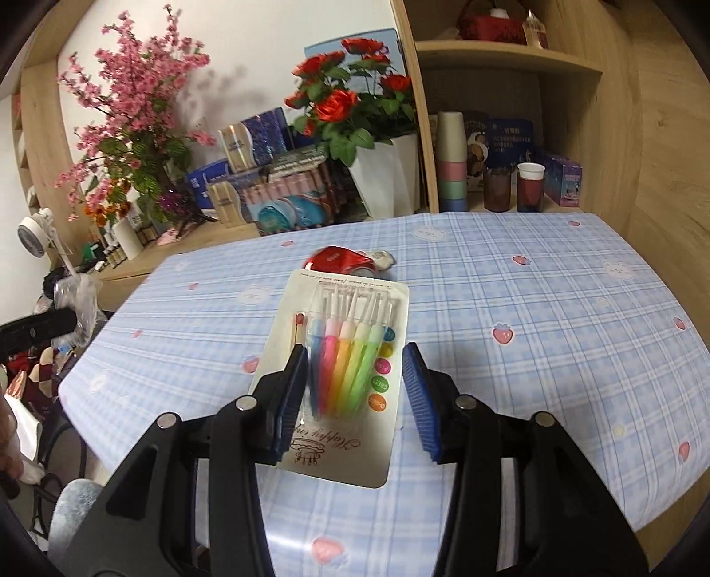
The depth of the can located at (337, 260) is 385 mm.
The small crumpled white scrap located at (384, 260) sits 414 mm from the camera.
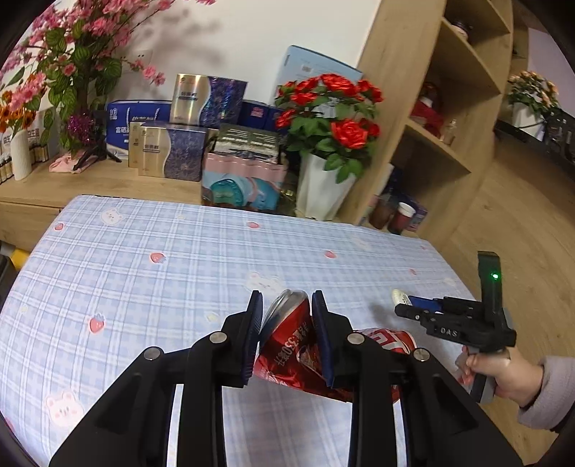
The depth of the crushed red soda can located at (287, 345) is 99 mm.
Pixel (309, 348) sits 101 mm from the camera.
